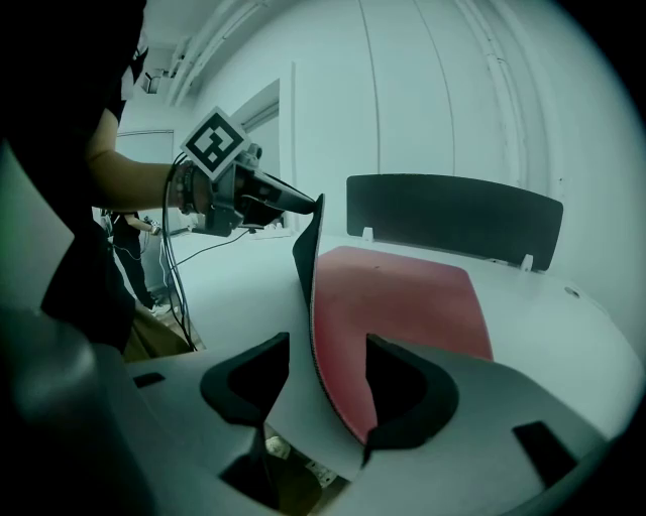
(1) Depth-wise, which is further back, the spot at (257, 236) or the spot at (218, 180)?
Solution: Between the spot at (257, 236) and the spot at (218, 180), the one lying at greater depth is the spot at (257, 236).
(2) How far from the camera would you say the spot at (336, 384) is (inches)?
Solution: From the lens, the spot at (336, 384) is about 4.9 inches away.
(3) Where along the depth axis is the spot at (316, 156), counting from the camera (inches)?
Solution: From the lens, the spot at (316, 156) is about 27.3 inches away.
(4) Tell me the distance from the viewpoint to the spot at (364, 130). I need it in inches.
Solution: The spot at (364, 130) appears at a camera distance of 21.2 inches.
